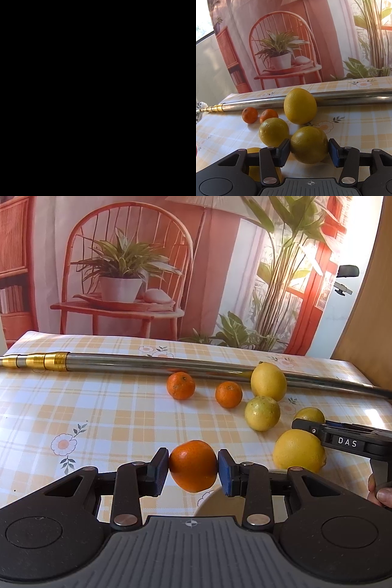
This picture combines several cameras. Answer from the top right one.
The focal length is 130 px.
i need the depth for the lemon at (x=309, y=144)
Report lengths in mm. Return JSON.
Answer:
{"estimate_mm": 123}
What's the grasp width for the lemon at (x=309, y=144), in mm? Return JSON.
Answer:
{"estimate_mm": 37}
